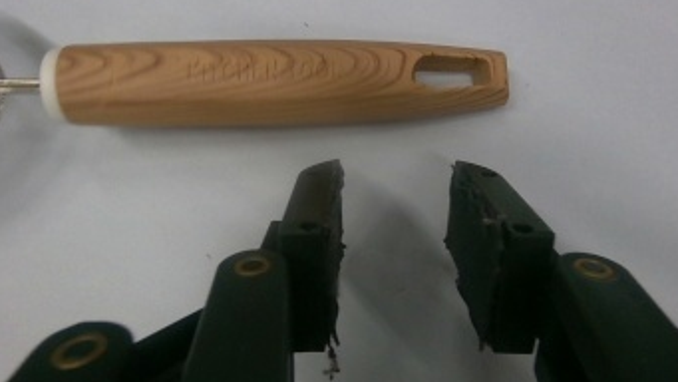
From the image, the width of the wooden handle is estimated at 2.2 cm.
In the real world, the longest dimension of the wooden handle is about 12.0 cm.
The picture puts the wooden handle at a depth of 11.1 cm.
